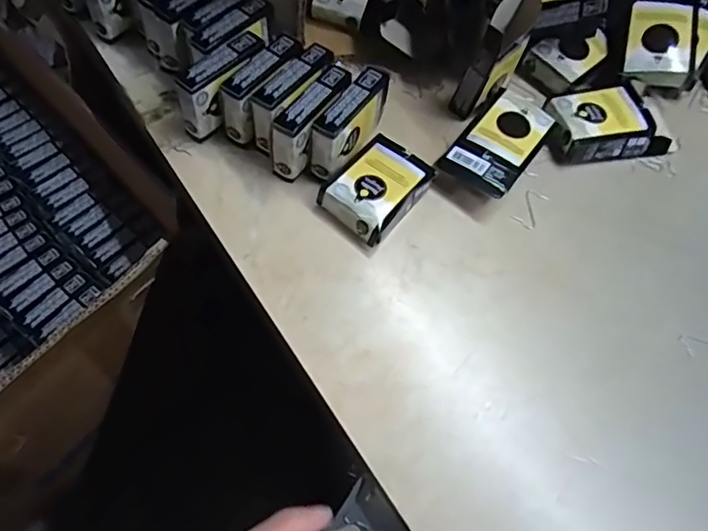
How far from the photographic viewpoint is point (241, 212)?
1.313 feet

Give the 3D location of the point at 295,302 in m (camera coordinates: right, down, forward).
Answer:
(-0.041, 0.025, 0.376)

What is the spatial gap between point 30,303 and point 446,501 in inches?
14.84

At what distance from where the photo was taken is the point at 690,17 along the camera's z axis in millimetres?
481

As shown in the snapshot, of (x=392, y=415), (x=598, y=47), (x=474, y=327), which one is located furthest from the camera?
(x=598, y=47)

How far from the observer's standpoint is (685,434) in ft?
1.230

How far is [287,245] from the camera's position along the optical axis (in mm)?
396

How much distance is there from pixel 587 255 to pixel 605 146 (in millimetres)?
96

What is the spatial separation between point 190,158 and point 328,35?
0.175m

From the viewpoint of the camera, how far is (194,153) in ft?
1.385

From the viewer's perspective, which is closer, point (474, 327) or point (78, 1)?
point (474, 327)

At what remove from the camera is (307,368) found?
35.1 cm

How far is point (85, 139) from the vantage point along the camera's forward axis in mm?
518

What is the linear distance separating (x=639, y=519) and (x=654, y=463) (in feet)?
0.120

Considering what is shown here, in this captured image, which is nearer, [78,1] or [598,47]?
[78,1]

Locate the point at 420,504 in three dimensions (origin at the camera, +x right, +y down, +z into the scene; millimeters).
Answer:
(38, 140, 329)

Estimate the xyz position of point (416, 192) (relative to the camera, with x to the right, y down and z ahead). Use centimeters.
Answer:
(4.5, -5.4, 41.8)

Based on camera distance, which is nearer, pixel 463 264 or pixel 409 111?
pixel 463 264

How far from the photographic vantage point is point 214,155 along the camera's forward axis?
0.424 meters

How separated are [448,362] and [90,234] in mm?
345

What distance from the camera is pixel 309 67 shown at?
1.319ft

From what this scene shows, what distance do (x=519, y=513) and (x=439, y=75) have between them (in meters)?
0.346

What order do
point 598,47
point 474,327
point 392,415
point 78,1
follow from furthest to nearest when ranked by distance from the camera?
point 598,47
point 78,1
point 474,327
point 392,415
